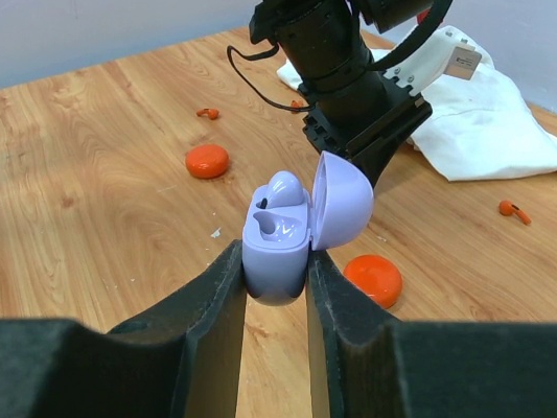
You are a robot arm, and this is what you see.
The spot at pixel (466, 182) appears at a camera distance of 17.3 inches.
The Euclidean distance from the spot at pixel (443, 80) to the spot at pixel (379, 292) measures 12.4 inches.
Looking through the camera, the spot at pixel (389, 141) is about 13.9 inches away.
In terms of distance to the camera, between the spot at pixel (445, 83) and the spot at pixel (379, 292) the larger belongs to the spot at pixel (445, 83).
The additional distance from the camera to the spot at pixel (126, 149), beyond the spot at pixel (159, 236), is 4.3 inches.
The spot at pixel (443, 80) is at a depth of 19.6 inches.
